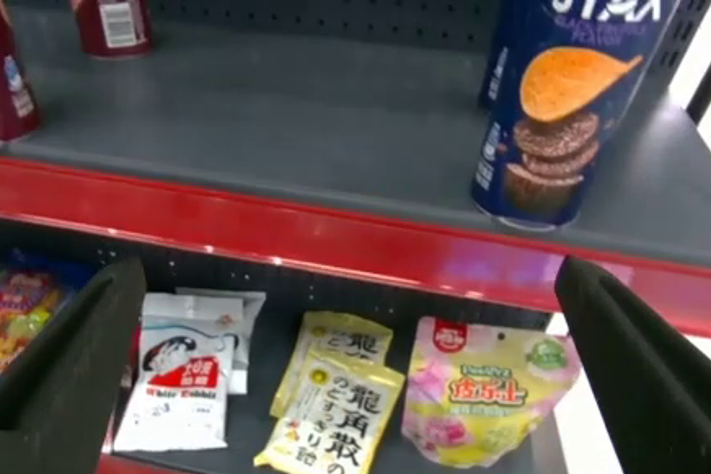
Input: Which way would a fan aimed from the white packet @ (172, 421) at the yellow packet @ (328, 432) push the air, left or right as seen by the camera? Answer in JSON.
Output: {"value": "right"}
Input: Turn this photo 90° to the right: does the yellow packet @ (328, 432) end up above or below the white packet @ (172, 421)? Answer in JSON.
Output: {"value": "below"}
